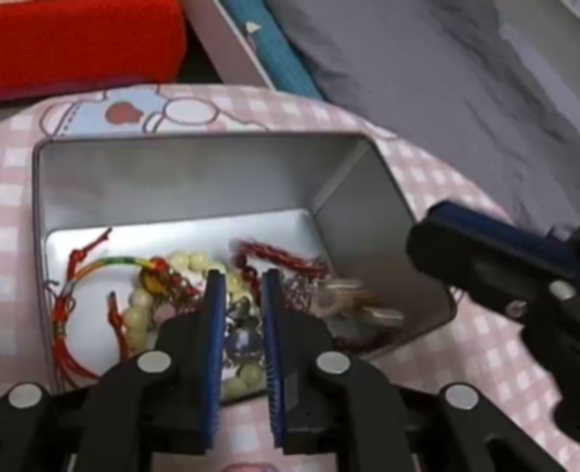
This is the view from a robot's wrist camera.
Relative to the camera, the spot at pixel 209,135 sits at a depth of 5.8 inches.
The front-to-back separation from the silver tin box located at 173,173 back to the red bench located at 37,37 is 23.7 inches.
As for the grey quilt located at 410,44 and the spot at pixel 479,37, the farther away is the spot at pixel 479,37.
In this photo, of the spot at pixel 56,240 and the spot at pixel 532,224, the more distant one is the spot at pixel 532,224.
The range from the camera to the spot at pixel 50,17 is 29.0 inches.
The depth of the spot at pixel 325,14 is 32.1 inches.
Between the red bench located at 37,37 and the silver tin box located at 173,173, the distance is 35.8 inches.
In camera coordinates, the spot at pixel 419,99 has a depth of 30.7 inches.
